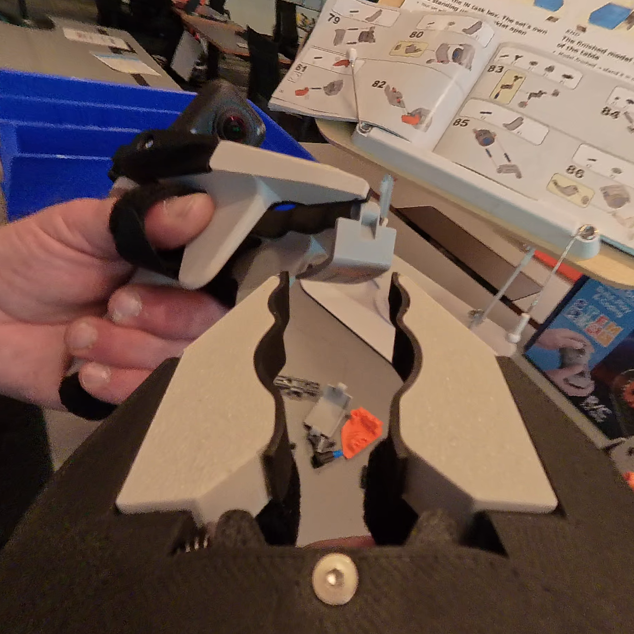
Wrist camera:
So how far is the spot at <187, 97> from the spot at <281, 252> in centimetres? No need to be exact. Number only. 46
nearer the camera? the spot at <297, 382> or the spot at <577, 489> spot at <577, 489>
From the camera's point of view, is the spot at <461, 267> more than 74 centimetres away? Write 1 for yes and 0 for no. 0
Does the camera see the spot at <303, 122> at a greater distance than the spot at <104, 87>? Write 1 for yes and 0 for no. 1
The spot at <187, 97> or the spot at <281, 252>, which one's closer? spot at <281, 252>
